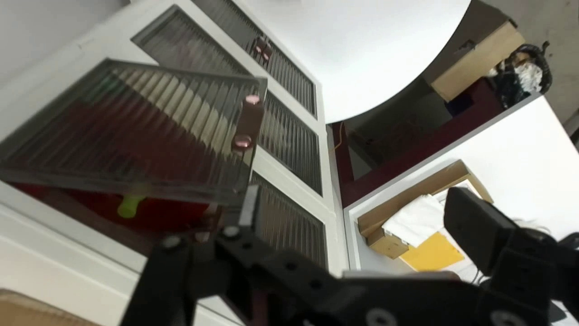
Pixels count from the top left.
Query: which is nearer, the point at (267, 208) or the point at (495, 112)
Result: point at (267, 208)
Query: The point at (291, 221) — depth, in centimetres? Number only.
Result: 51.5
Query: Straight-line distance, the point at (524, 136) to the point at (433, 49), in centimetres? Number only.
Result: 39.7
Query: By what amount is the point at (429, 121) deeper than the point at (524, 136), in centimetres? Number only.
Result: 67.7
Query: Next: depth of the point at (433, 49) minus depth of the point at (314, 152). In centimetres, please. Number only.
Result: 23.7
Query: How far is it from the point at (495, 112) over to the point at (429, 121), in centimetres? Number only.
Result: 66.7
